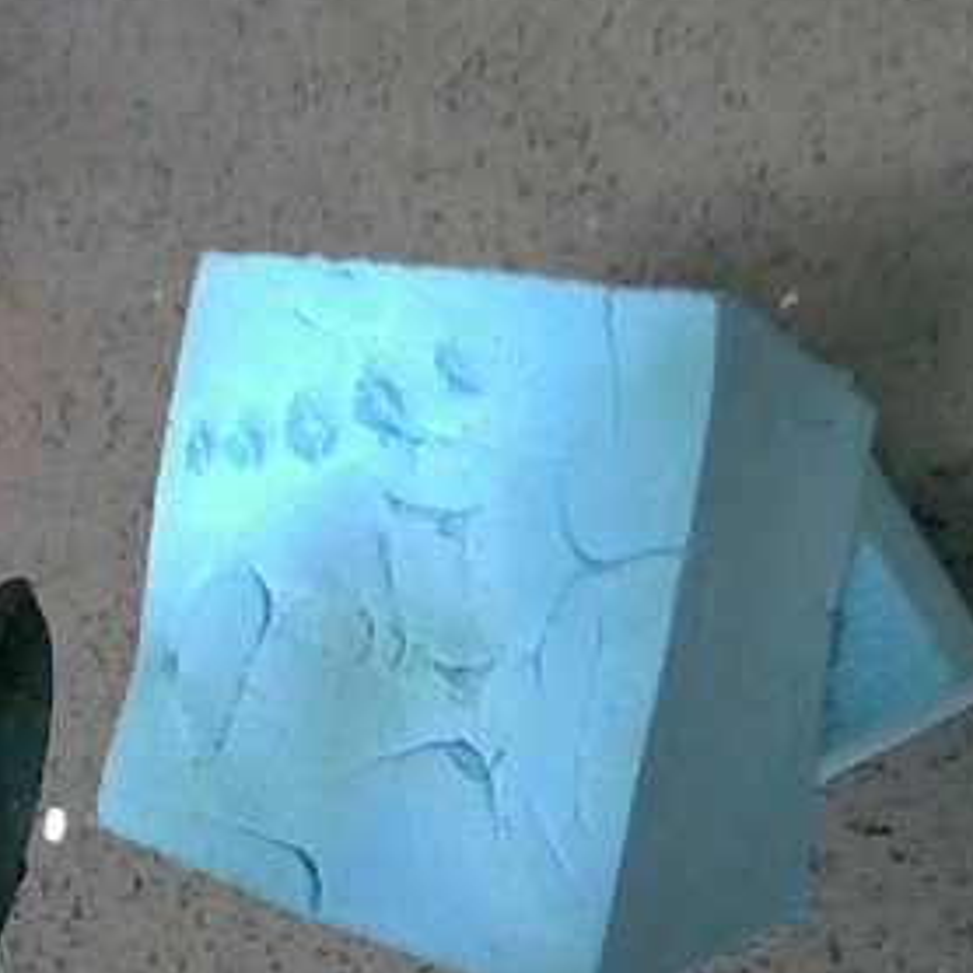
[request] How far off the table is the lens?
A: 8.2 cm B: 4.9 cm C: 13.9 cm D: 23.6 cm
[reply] D
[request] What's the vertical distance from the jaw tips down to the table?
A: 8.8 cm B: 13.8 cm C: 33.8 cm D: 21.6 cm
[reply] B
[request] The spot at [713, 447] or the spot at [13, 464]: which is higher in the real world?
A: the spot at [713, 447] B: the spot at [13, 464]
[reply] A
